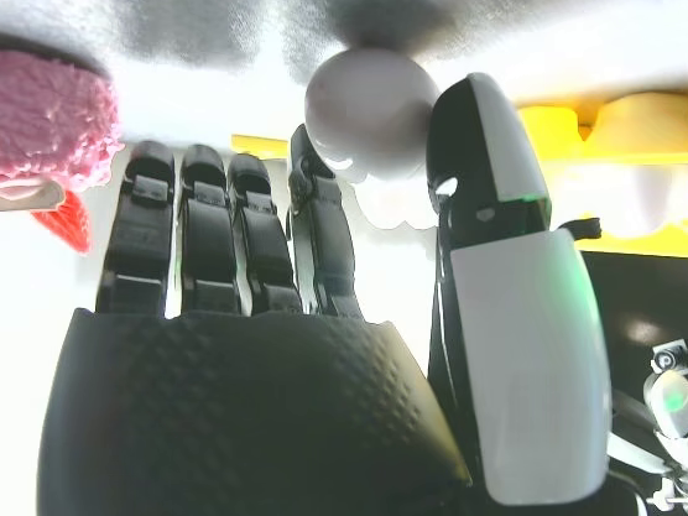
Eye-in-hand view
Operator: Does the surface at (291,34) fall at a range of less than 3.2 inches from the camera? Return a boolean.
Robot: False
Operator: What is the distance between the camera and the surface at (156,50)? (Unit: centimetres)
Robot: 12.3 centimetres.
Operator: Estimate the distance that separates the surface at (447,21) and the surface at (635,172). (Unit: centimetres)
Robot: 8.8 centimetres.
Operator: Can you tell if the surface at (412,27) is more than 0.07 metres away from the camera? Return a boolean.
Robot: True
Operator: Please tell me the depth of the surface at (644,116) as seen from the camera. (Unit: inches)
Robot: 5.2 inches.
